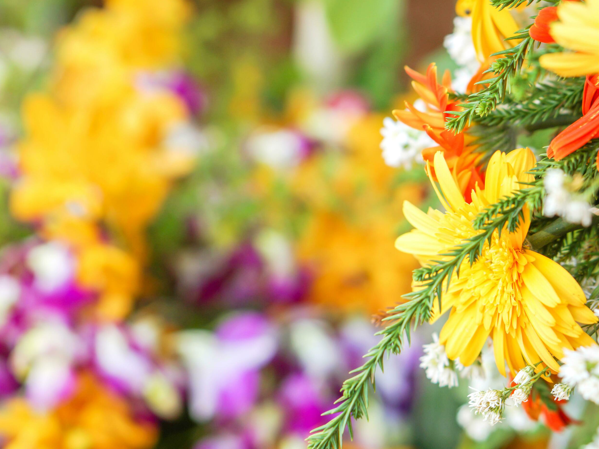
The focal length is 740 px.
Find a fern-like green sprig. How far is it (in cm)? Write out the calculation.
Position in the image: (493, 84)
Opposite edges: (455, 131), (530, 37)
Span in the image = sqrt((530 - 455)**2 + (131 - 37)**2) = 120 px
Physical span ~ 5.2 cm
Depth = focal length * physical span / span in the image = 740 * 5.2 / 120 = 32.1 cm
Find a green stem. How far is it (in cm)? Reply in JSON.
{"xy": [597, 218], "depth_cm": 34.2}
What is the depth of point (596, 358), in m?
0.290
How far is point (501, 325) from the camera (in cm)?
33.4
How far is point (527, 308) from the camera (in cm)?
32.7
